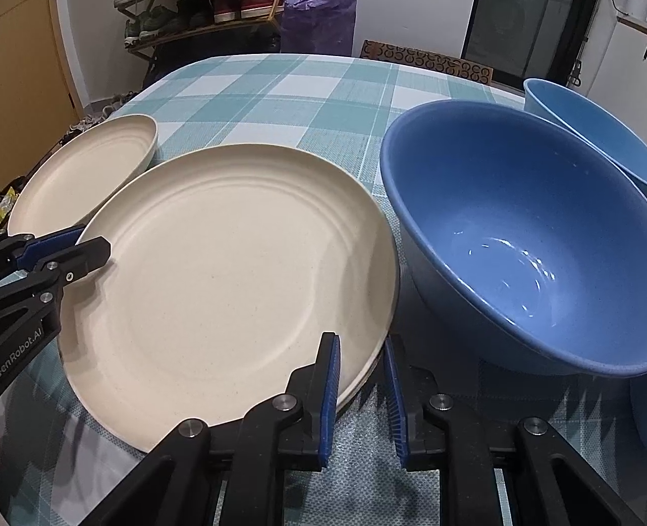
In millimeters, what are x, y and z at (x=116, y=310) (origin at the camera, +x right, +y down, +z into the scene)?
(-127, 28, 157)

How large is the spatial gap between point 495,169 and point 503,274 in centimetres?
7.0

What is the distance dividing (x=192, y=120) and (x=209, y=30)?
0.843 metres

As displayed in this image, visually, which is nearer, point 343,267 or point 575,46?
point 343,267

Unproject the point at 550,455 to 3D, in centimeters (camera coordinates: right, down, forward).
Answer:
(5.1, 4.5, 4.6)

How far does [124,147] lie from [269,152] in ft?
0.661

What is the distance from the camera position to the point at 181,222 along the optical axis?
19.5 cm

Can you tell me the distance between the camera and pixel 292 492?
0.369 feet

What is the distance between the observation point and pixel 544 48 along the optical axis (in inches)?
43.91

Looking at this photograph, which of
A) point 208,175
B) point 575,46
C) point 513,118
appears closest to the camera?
point 513,118

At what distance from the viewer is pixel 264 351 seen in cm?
14.8

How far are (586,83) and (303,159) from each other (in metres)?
2.064

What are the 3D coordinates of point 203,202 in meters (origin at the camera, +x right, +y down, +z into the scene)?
(-0.085, -0.042, 0.204)

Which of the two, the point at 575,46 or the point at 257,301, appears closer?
the point at 257,301

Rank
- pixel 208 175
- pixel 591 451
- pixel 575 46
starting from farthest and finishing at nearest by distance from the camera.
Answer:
pixel 575 46, pixel 208 175, pixel 591 451

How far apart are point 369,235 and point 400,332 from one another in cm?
5.5

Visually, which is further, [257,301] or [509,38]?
[509,38]

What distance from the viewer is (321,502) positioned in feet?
0.359

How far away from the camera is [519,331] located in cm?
6.6

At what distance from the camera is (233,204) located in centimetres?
20.1

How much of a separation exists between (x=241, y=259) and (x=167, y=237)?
2.36 inches

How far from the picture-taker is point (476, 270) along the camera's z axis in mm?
166

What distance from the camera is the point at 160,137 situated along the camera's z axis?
0.960 ft
